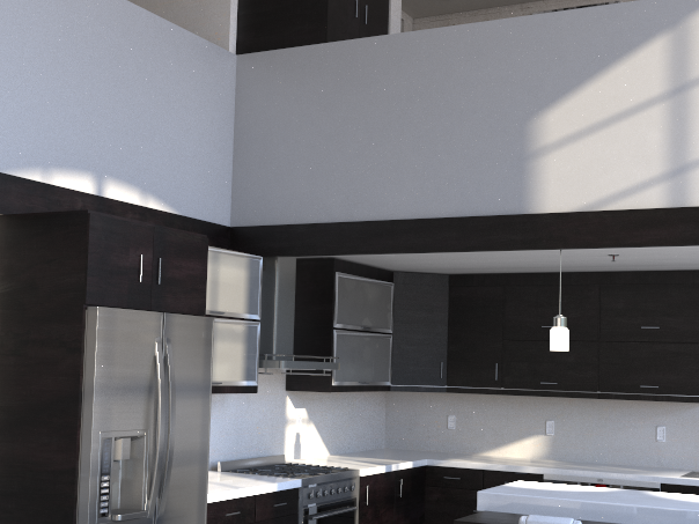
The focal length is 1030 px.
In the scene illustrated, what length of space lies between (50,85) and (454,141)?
2.18 m

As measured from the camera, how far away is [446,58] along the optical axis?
5.89 meters

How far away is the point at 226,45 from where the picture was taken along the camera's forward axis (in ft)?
21.6

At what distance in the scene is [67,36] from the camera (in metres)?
5.25

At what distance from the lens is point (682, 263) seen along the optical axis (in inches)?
263

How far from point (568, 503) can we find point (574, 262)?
7.97ft

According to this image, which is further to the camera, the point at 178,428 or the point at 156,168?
the point at 156,168

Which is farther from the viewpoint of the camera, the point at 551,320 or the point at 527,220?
the point at 551,320

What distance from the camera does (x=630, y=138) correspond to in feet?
17.5

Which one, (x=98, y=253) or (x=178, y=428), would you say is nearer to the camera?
(x=98, y=253)

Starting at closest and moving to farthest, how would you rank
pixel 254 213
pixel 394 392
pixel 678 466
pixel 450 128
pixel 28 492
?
pixel 28 492
pixel 450 128
pixel 254 213
pixel 678 466
pixel 394 392

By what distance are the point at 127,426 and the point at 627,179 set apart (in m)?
2.79

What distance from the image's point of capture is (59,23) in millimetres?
5204

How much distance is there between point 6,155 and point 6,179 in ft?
0.40

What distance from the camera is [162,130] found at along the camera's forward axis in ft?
19.4

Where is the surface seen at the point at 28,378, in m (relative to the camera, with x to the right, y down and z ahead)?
(-1.42, 0.52, 4.54)

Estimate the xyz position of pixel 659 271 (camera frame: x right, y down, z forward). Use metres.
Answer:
(2.19, 0.07, 7.22)

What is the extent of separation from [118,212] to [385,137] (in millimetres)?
1598

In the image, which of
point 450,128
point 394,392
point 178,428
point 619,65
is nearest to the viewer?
point 178,428

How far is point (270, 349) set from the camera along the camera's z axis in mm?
6379

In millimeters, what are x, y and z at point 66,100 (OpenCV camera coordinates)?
(-1426, -815, 5232)

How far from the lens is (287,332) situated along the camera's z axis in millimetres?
6500

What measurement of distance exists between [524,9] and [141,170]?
4.20 meters
